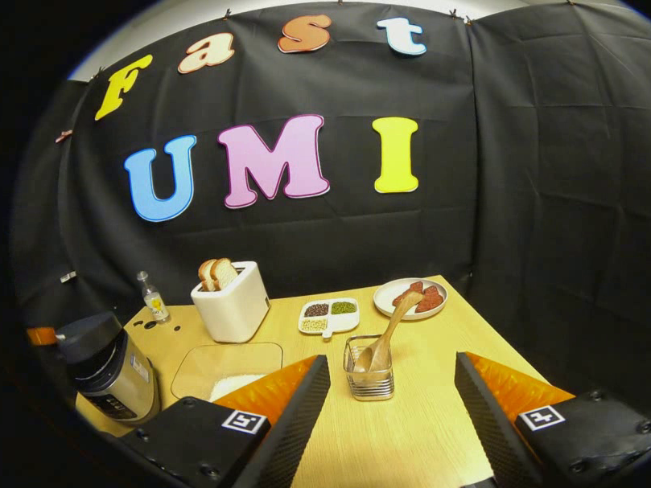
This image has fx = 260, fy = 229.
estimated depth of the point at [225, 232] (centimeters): 87.6
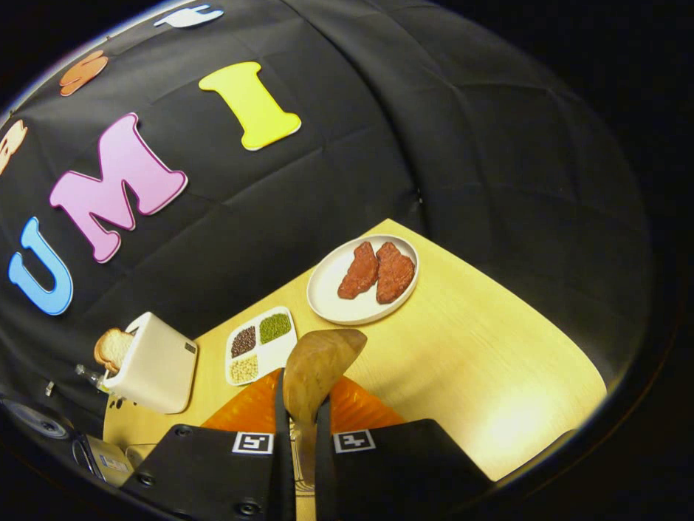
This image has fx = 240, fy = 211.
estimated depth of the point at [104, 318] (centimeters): 41.1
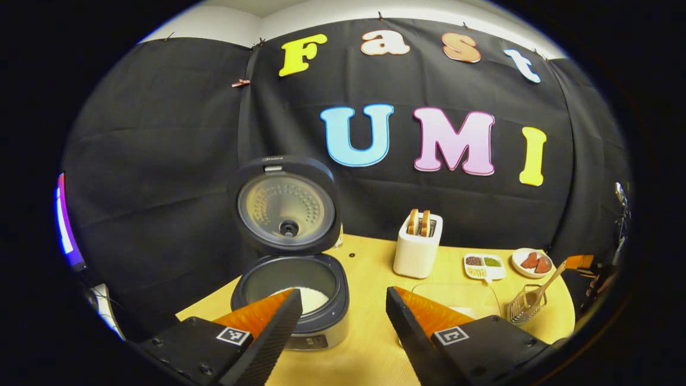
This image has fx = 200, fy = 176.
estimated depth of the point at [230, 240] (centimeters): 89.9
